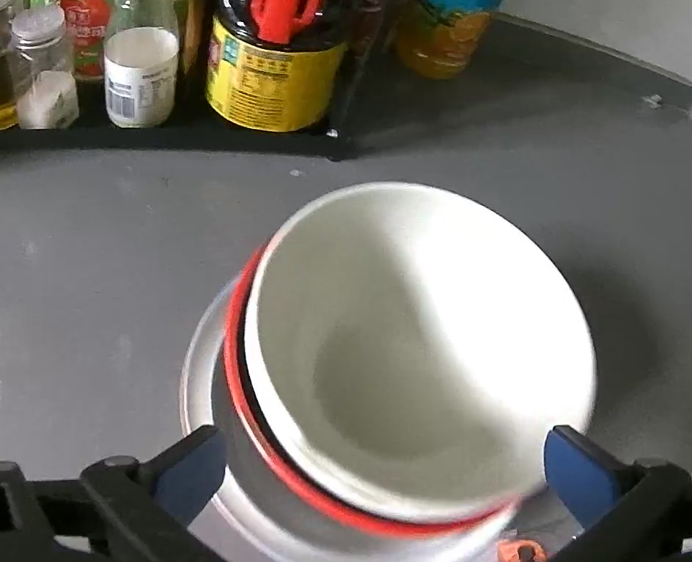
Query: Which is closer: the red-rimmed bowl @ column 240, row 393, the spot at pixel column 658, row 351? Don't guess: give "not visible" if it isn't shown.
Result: the red-rimmed bowl @ column 240, row 393
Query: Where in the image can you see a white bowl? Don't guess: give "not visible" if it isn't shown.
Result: column 416, row 341
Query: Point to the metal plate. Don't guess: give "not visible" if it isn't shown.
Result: column 199, row 371
